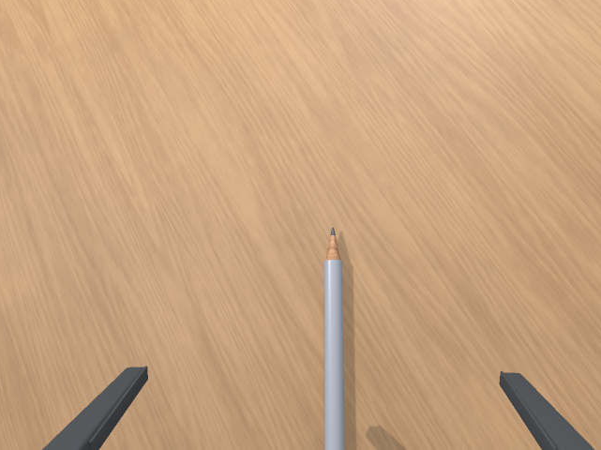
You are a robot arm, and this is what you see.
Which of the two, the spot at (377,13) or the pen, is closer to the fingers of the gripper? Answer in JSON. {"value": "pen"}
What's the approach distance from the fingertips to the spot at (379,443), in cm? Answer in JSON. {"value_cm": 4.4}
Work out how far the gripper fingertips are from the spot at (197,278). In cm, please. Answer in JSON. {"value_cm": 10.9}
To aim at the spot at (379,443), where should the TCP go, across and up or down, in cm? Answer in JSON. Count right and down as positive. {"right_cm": 2.3, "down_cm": 5.7}
